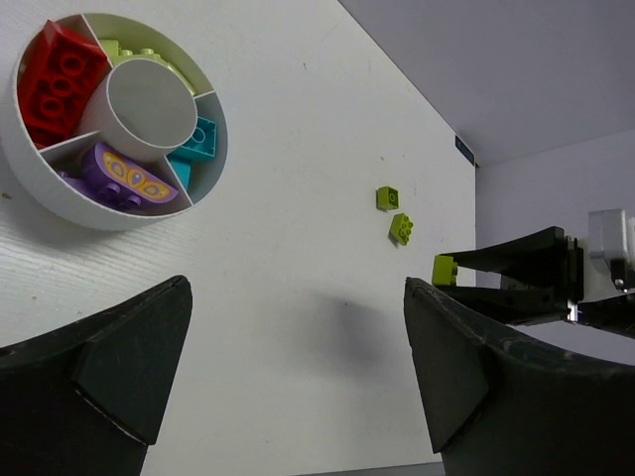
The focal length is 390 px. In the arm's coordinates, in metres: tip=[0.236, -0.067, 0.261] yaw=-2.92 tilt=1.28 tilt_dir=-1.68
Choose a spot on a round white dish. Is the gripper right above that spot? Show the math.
Round white dish: at (99, 220)
Spot straight below the gripper: (80, 312)
Offset right in the picture ≈ -0.015 m, ignoring height (the point only appears right of the landing spot because of the viewpoint)
Offset up in the picture ≈ 0.062 m
Picture right, in the arm's axes = (cos(yaw), sin(yaw)) = (cos(-2.92), sin(-2.92)) = (-0.976, -0.220)
Picture up, in the arm's axes = (-sin(yaw), cos(yaw)) = (0.220, -0.976)
Move = offset right × picture right + offset up × picture up = -0.015 × (-0.976, -0.220) + 0.062 × (0.220, -0.976) = (0.028, -0.057) m
New position = tip + move = (0.236, -0.067) + (0.028, -0.057) = (0.264, -0.124) m
Length of the move = √(0.028² + (-0.057)²) = 0.064 m
Lined up (within 0.02 m)? 0.064 ≥ 0.02, so no
